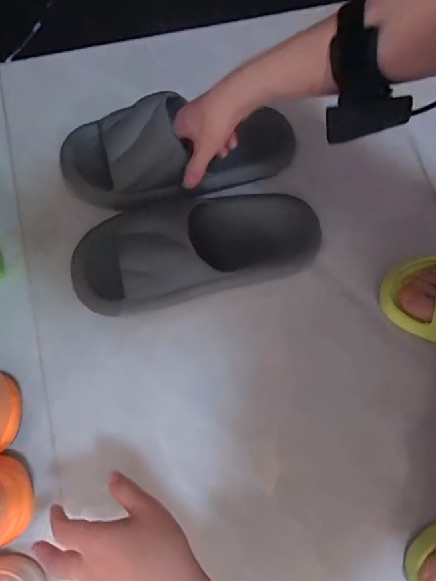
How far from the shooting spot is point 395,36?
0.304 metres

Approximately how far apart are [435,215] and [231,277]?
291 millimetres

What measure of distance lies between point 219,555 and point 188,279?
0.994ft

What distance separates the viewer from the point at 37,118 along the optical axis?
1.798ft

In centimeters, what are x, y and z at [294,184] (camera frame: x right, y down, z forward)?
(10.1, -14.1, 52.7)

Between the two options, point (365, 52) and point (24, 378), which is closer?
point (365, 52)

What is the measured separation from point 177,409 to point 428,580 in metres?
0.316

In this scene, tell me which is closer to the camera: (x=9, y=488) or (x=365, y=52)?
(x=365, y=52)

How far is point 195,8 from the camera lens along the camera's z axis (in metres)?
0.729

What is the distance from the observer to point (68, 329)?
0.476 metres

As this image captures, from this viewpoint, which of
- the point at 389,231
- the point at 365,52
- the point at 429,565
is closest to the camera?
the point at 365,52

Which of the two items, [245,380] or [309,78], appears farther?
[245,380]

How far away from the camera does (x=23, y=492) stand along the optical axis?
1.297 ft

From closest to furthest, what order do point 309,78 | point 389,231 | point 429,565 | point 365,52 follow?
1. point 365,52
2. point 309,78
3. point 429,565
4. point 389,231

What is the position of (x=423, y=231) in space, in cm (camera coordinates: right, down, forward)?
(26.7, -7.6, 52.3)

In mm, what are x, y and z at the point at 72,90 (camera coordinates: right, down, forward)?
(-207, -284, 554)

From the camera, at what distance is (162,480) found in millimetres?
454

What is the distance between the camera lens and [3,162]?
20.89 inches

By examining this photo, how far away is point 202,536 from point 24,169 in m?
0.513

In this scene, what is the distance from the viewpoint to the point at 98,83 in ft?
1.834

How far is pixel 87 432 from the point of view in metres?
0.455

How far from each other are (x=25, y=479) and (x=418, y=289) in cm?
50.0

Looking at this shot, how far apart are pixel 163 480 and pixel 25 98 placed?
0.542 metres
